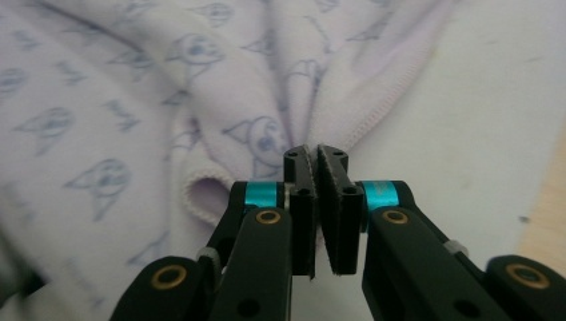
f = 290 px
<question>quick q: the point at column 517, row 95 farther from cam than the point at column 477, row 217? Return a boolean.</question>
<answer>True</answer>
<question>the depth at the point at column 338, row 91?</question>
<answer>0.138 meters</answer>
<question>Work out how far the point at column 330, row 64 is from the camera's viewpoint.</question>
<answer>0.156 meters</answer>
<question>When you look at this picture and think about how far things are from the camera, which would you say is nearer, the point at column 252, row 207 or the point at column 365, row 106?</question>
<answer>The point at column 252, row 207</answer>
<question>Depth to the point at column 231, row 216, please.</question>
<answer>0.079 meters</answer>
